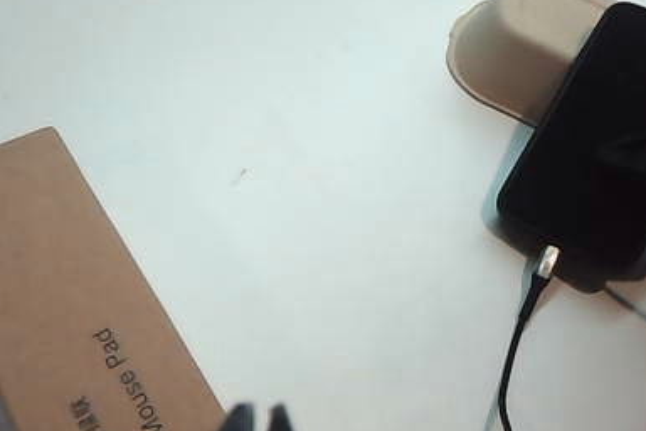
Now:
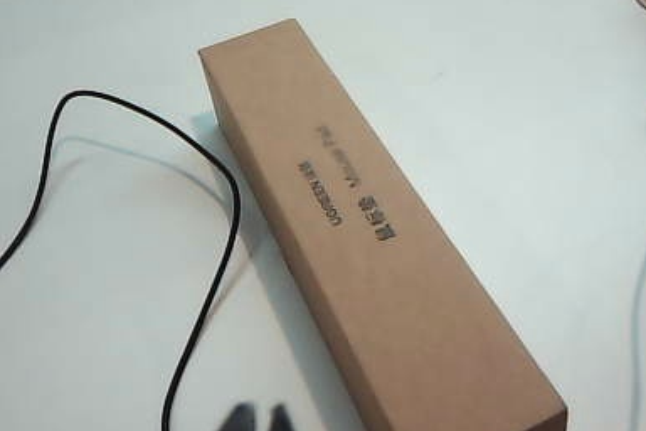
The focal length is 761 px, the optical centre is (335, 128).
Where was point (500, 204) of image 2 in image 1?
[322, 372]
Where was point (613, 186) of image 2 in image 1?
[443, 337]
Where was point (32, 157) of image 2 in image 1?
out of view
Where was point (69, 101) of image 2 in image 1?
out of view
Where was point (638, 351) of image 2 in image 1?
out of view
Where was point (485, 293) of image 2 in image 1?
out of view
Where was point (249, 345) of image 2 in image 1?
out of view
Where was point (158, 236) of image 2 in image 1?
out of view
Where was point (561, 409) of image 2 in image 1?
out of view
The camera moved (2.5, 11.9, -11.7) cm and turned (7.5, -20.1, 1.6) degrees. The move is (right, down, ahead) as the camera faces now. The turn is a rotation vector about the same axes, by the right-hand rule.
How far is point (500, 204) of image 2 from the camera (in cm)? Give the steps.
Same point in image 1: (322, 372)
Lens distortion: small
With the camera's turn undone = (322, 372) rotated by (-7.5, 20.1, -1.6) degrees = (616, 504)
Parallax in y = 504 − 204 = 300 px
Pixels from centre = 504 − 128 = 376 px
Depth = (focal length × move down − pixels from centre × move ahead) / parallax = (761 × 11.9 − 376 × (-11.7)) / 300 = (9055.9 − (-4399.2)) / 300 = 13455.1 / 300 = 44.9 cm
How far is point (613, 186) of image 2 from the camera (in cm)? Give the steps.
Same point in image 1: (443, 337)
Lens distortion: small
With the camera's turn undone = (443, 337) rotated by (-7.5, 20.1, -1.6) degrees = (766, 477)
Parallax in y = 477 − 186 = 291 px
Pixels from centre = 477 − 128 = 349 px
Depth = (focal length × move down − pixels from centre × move ahead) / parallax = (761 × 11.9 − 349 × (-11.7)) / 291 = (9055.9 − (-4083.3)) / 291 = 13139.2 / 291 = 45.2 cm
